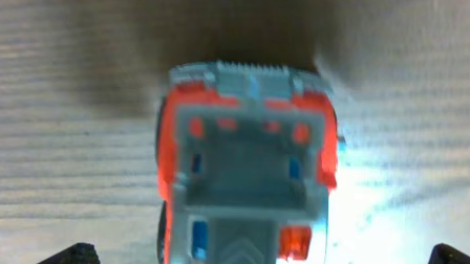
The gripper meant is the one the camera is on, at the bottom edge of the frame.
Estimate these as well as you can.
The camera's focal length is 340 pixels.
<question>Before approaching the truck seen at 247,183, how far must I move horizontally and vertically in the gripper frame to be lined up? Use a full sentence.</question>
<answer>To center the truck seen at 247,183 on the tool axis, the gripper moves 2 mm left and 21 mm up.</answer>
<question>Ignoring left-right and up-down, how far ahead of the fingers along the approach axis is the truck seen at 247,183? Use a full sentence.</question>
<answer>The fingertips would draw even with the truck seen at 247,183 after a forward move of 8 mm.</answer>
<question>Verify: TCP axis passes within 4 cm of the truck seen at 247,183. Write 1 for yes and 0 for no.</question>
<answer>1</answer>
